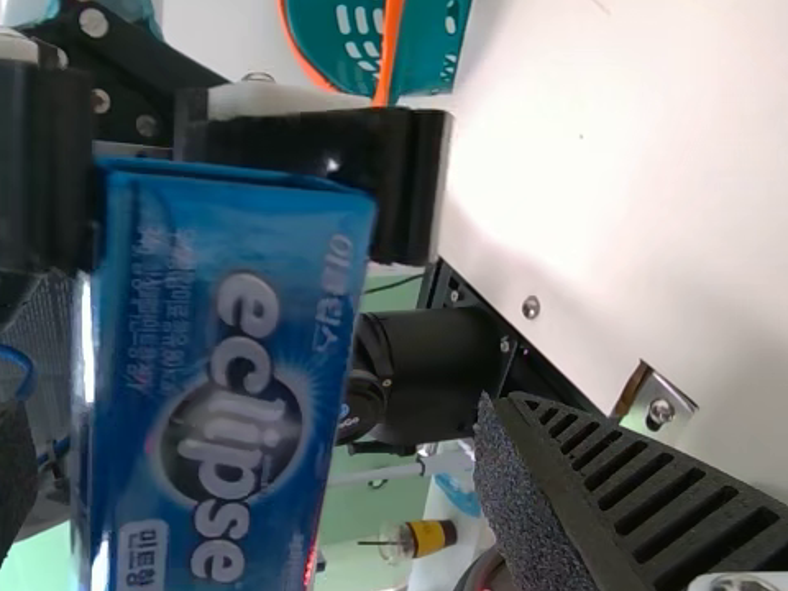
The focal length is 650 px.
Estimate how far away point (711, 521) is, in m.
0.076
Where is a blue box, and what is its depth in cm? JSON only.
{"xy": [219, 301], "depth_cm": 9.4}
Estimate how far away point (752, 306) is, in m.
0.261
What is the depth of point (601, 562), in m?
0.073
